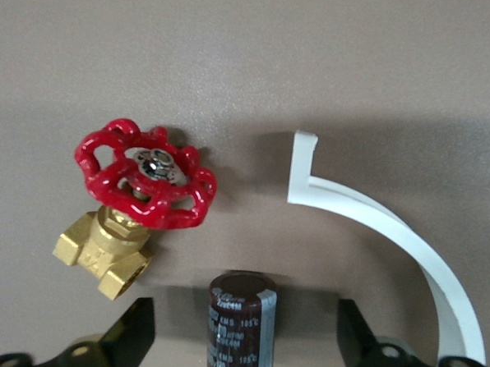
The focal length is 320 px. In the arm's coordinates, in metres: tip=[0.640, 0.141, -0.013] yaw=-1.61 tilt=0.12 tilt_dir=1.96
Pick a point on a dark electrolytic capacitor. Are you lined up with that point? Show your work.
Dark electrolytic capacitor: pixel (241, 328)
Going straight down, the gripper lands at: (245, 316)
Error right in the picture ~ 0.004 m
Error up in the picture ~ 0.015 m (as if seen from straight overhead; perspective puts the point's pixel below the landing spot)
Picture right, in the arm's axes = (cos(yaw), sin(yaw)) = (cos(-1.61), sin(-1.61)) = (-0.039, -0.999)
Picture up, in the arm's axes = (-sin(yaw), cos(yaw)) = (0.999, -0.039)
Move = error right * picture right + error up * picture up = 0.004 * (-0.039, -0.999) + 0.015 * (0.999, -0.039) = (0.015, -0.005) m
New position = tip + move = (0.640, 0.141) + (0.015, -0.005) = (0.655, 0.136) m
Distance to move = sqrt(0.015**2 + (-0.005)**2) = 0.016 m
Lined up (within 0.02 m)? 0.016 < 0.02, so yes
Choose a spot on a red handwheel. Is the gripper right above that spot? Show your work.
Red handwheel: pixel (144, 172)
Going straight down, the gripper lands at: (245, 316)
Error right in the picture ~ -0.026 m
Error up in the picture ~ 0.077 m
Picture right, in the arm's axes = (cos(yaw), sin(yaw)) = (cos(-1.61), sin(-1.61)) = (-0.039, -0.999)
Picture up, in the arm's axes = (-sin(yaw), cos(yaw)) = (0.999, -0.039)
Move = error right * picture right + error up * picture up = -0.026 * (-0.039, -0.999) + 0.077 * (0.999, -0.039) = (0.078, 0.023) m
New position = tip + move = (0.640, 0.141) + (0.078, 0.023) = (0.718, 0.164) m
Distance to move = sqrt(0.078**2 + 0.023**2) = 0.081 m
Lined up (within 0.02 m)? 0.081 >= 0.02, so no
